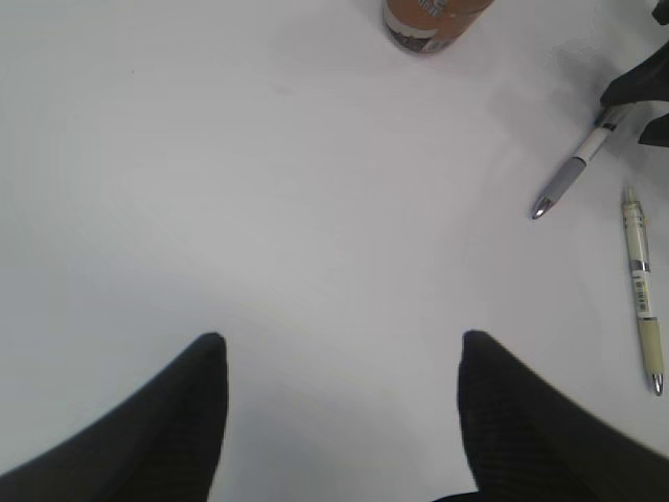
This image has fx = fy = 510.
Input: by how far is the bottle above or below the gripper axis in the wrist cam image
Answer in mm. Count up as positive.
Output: 77
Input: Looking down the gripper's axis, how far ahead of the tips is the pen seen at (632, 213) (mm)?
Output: 242
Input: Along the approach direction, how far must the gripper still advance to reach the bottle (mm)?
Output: 231
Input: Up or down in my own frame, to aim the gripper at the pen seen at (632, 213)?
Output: down
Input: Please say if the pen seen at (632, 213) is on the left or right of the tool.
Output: right
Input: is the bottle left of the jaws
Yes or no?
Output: no
